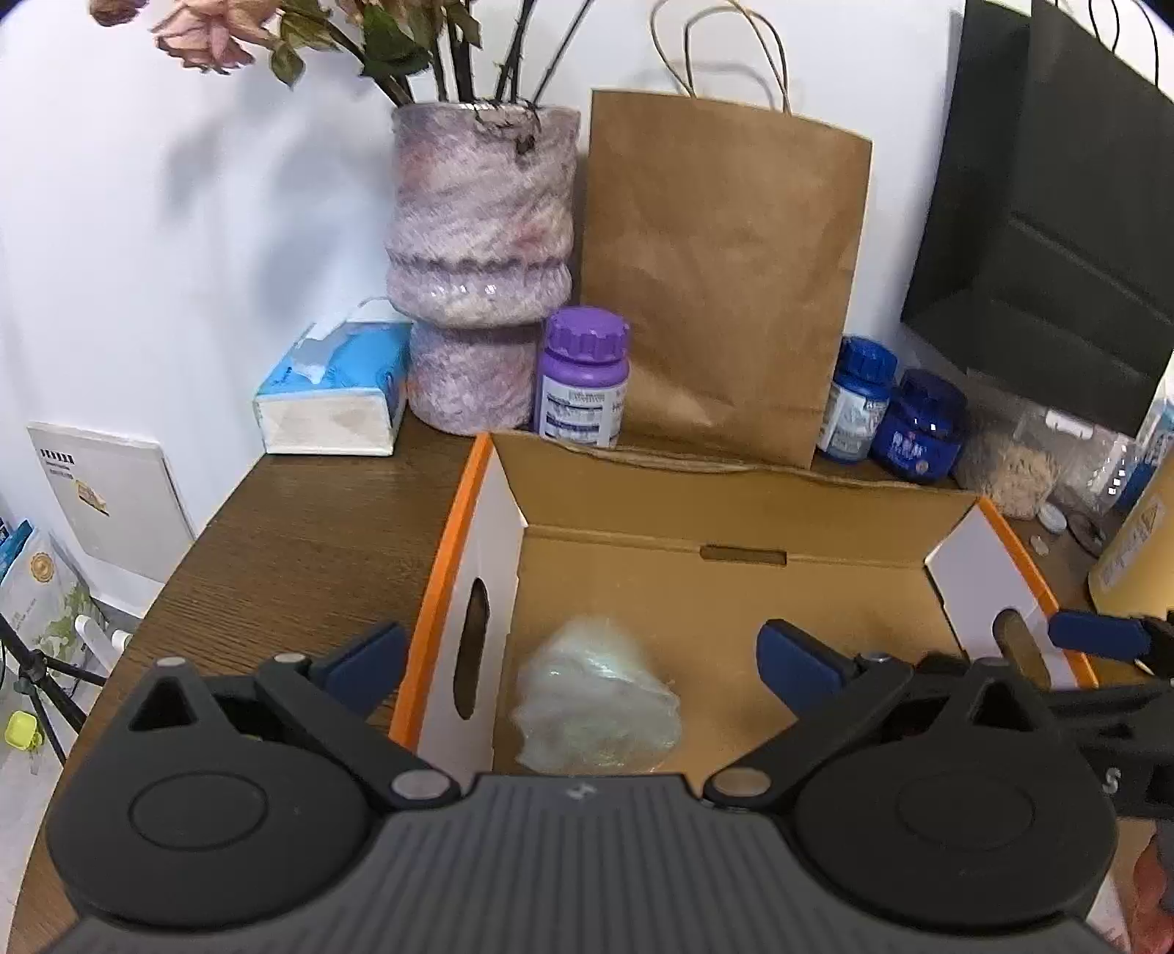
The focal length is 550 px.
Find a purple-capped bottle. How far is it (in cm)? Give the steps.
Position in the image: (585, 346)
Opposite edges: (538, 367), (626, 381)
Span in the image = sqrt((626 - 538)^2 + (381 - 367)^2) = 89 px
Real span: about 5.9 cm
Depth = focal length * real span / span in the image = 550 * 5.9 / 89 = 36.5 cm
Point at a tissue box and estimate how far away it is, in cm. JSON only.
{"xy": [336, 395], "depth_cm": 33.7}
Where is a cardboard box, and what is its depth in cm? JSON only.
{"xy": [687, 551], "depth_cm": 32.6}
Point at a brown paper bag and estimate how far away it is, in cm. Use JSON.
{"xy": [723, 213], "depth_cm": 32.3}
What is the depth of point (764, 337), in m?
0.36
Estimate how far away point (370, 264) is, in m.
0.43
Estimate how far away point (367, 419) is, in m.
0.35
